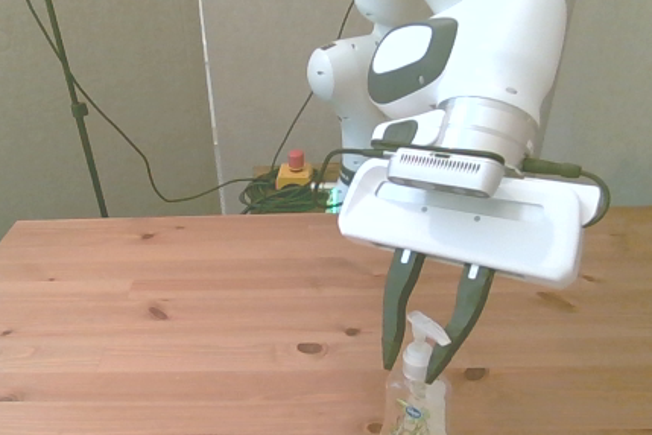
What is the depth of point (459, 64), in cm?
49.7
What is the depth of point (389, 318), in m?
0.496
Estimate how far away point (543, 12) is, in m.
0.477
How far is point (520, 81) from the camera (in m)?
0.474
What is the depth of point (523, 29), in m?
0.473
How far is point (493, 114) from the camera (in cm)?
46.6
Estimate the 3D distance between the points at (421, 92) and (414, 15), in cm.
7.0
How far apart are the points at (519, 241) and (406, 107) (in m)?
0.173
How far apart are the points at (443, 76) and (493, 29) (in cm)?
5.2
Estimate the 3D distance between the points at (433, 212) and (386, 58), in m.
0.152
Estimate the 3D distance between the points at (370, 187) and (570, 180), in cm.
16.0
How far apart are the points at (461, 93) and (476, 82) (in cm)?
1.4
